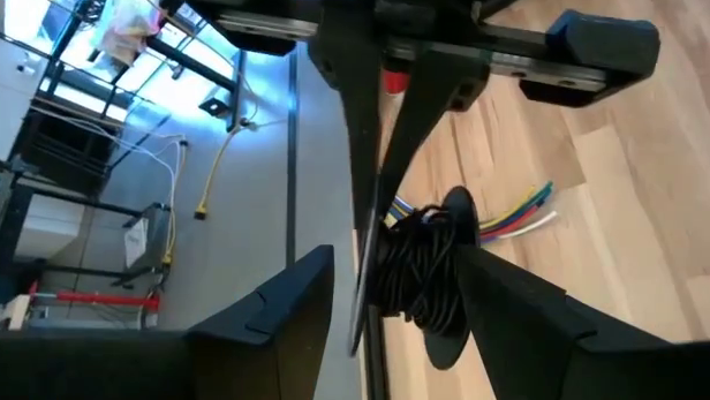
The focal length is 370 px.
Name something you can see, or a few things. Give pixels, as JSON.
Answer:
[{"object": "wound puck", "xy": [424, 277]}]

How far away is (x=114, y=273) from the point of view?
2900mm

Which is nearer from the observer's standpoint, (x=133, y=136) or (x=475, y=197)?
(x=475, y=197)

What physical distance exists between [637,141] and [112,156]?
4783 mm

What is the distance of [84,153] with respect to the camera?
387.3cm

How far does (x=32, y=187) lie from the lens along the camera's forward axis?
8.275 ft

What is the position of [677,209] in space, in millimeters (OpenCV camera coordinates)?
(286, 8, 320)

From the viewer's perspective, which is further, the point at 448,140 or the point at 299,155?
the point at 299,155

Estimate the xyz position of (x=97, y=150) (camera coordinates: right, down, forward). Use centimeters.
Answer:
(-272.3, -52.4, 397.3)

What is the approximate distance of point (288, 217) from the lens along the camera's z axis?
79.82 inches

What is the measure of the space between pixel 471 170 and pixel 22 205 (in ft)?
9.933

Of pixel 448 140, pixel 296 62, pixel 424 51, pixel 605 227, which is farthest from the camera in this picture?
pixel 296 62

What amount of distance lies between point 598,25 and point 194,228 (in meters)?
2.879

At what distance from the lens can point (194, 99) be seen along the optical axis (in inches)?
133.56

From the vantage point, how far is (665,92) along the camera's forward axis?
0.350m

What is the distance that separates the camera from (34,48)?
3388mm

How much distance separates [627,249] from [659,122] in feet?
0.416

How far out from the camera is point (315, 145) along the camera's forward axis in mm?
2063
